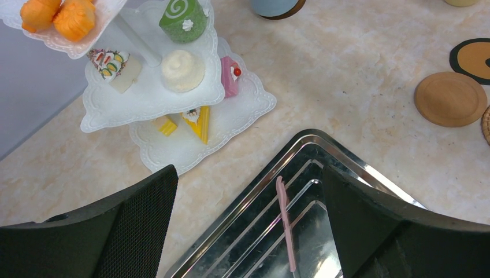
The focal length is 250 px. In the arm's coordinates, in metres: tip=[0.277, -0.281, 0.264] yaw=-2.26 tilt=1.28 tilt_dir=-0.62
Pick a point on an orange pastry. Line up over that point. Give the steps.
Orange pastry: at (33, 25)
Where the gripper would land: (286, 215)
Offset right in the picture ≈ -0.177 m
Offset up in the picture ≈ 0.126 m
Picture right, in the arm's axes = (cos(yaw), sin(yaw)) = (cos(-2.26), sin(-2.26)) = (-0.636, -0.772)
Picture up, in the arm's axes = (-sin(yaw), cos(yaw)) = (0.772, -0.636)
Move = offset right · picture right + offset up · picture up = -0.177 · (-0.636, -0.772) + 0.126 · (0.772, -0.636) = (0.210, 0.057) m
Target = tip + move = (0.277, -0.281) + (0.210, 0.057) = (0.487, -0.224) m
Distance to move = √(0.210² + 0.057²) = 0.218 m
Lined up before moving (within 0.02 m)? 0.218 ≥ 0.02, so no
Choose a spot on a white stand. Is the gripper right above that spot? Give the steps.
White stand: at (152, 56)
Where the gripper would land: (286, 215)
Offset right in the picture ≈ -0.155 m
Offset up in the picture ≈ 0.193 m
Picture right, in the arm's axes = (cos(yaw), sin(yaw)) = (cos(-2.26), sin(-2.26)) = (-0.636, -0.772)
Picture up, in the arm's axes = (-sin(yaw), cos(yaw)) = (0.772, -0.636)
Move = offset right · picture right + offset up · picture up = -0.155 · (-0.636, -0.772) + 0.193 · (0.772, -0.636) = (0.248, -0.003) m
Target = tip + move = (0.277, -0.281) + (0.248, -0.003) = (0.525, -0.284) m
Distance to move = √(0.248² + (-0.003)²) = 0.248 m
Lined up (within 0.02 m)? 0.248 ≥ 0.02, so no
